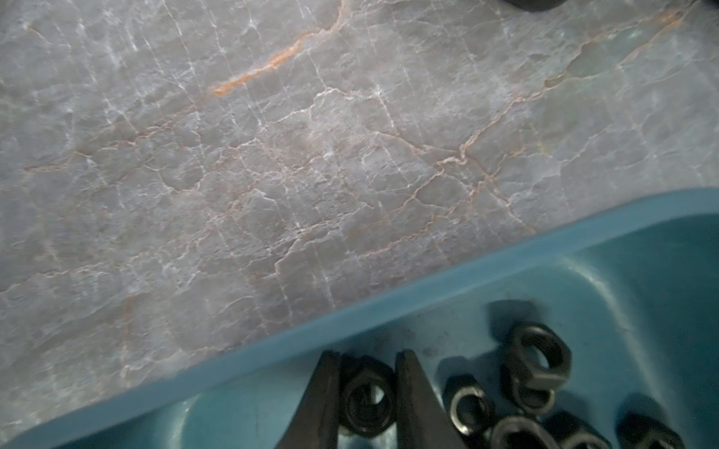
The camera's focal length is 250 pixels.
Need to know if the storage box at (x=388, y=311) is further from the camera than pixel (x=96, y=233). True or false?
False.
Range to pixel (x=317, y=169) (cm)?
13.0 cm or so.
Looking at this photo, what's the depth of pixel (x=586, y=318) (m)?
It's roughly 0.113 m from the lens.
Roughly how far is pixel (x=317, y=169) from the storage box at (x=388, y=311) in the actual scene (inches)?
Around 3.6 in, point to point.
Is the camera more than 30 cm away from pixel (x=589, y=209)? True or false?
False.
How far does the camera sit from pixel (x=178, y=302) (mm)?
Roughly 127 mm from the viewpoint.
